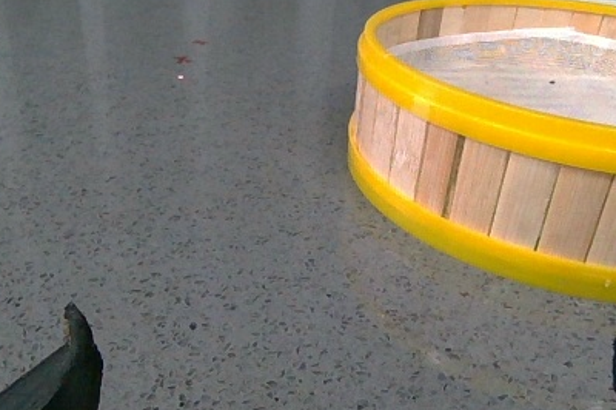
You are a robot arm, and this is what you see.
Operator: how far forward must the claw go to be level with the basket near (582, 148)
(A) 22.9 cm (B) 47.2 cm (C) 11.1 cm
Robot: (C)
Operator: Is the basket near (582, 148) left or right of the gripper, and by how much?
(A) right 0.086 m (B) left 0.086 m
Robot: (A)
